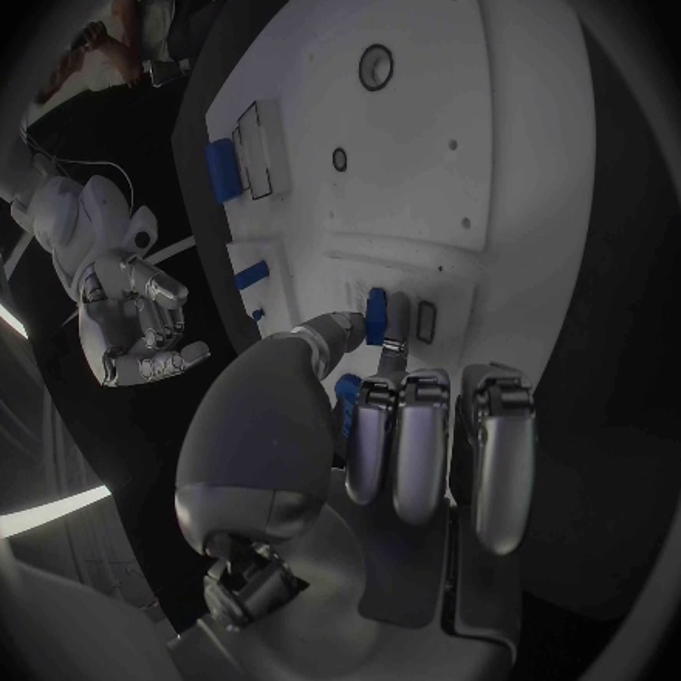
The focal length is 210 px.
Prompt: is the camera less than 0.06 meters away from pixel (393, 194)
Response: No

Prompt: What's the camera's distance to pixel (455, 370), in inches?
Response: Maybe 4.9 inches.

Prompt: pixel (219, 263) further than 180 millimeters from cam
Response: Yes

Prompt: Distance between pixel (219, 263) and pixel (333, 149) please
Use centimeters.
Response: About 41.2 centimeters.

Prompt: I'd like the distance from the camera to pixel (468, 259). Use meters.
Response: Roughly 0.099 meters.

